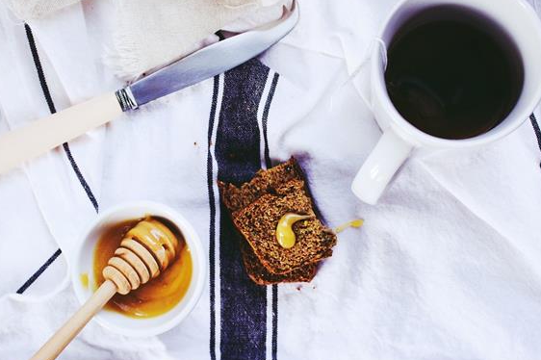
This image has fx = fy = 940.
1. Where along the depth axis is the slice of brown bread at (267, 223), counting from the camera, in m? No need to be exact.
about 0.53 m
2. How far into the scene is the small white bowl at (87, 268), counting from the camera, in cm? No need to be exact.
about 52 cm
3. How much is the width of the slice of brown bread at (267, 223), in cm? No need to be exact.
about 5 cm
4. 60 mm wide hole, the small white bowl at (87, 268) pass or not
no
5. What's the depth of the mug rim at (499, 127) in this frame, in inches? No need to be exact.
about 18 in
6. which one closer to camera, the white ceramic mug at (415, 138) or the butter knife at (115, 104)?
the white ceramic mug
